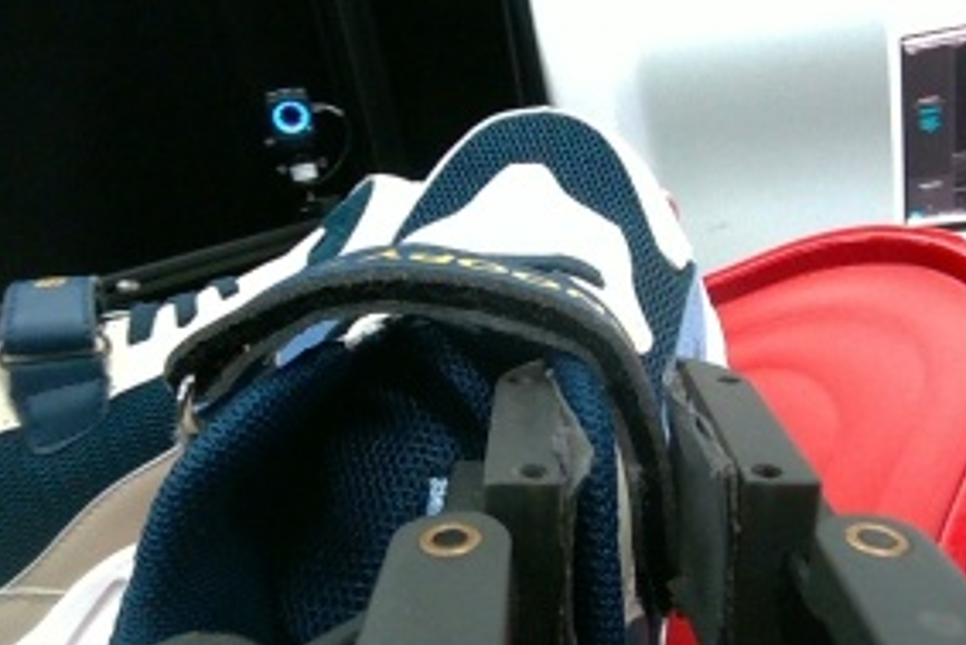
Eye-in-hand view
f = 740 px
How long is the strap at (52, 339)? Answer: 0.04m
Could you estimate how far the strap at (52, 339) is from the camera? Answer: 0.18m
